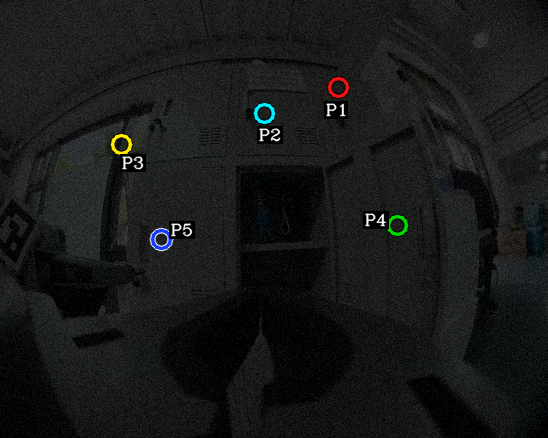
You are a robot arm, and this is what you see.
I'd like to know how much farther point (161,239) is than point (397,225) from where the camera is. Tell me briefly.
Estimated 8.3 cm.

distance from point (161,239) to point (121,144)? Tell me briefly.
Around 153.6 cm, point to point.

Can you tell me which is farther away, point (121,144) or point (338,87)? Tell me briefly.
Probably point (121,144).

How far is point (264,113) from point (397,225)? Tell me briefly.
About 46.1 cm apart.

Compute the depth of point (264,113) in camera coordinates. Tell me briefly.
42.5 cm or so.

